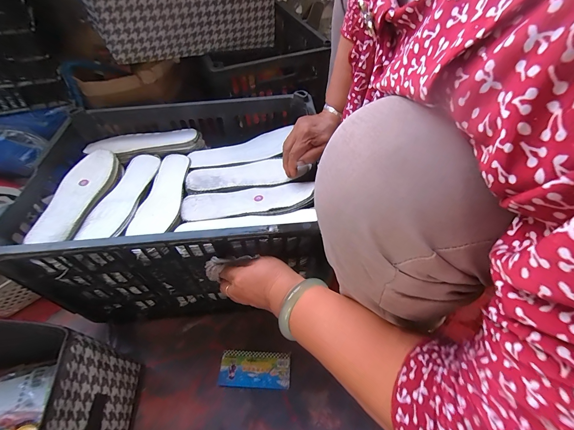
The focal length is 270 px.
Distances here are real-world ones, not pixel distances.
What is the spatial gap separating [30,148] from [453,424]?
2.819 feet

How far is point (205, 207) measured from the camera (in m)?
0.46

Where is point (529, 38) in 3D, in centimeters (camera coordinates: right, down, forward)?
(8.0, -5.8, 8.8)

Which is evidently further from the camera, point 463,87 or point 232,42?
point 232,42

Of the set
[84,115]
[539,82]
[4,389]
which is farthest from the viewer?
[84,115]

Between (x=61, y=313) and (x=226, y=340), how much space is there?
37.2 cm

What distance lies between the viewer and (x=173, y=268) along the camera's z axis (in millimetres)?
424

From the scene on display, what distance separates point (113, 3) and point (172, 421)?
2.632ft

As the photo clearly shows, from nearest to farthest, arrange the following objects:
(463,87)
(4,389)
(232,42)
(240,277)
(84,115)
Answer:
(463,87) < (240,277) < (4,389) < (84,115) < (232,42)

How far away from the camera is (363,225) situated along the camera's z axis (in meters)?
0.15

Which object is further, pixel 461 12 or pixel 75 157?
pixel 75 157

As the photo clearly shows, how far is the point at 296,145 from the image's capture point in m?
0.43

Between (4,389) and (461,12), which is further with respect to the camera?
(4,389)

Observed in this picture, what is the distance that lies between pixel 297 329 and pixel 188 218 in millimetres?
262

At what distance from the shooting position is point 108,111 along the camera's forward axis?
56.8 cm

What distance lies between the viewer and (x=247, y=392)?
46.5 centimetres

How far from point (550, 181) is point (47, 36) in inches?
40.26

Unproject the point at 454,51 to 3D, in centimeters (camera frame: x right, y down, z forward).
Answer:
(7.1, -6.9, 11.3)

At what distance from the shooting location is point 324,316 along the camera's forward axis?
26.8 centimetres

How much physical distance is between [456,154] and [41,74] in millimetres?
747

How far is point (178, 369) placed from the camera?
489 mm

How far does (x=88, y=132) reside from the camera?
0.55m

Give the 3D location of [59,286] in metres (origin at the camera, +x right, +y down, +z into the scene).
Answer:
(-0.365, 0.114, 0.430)
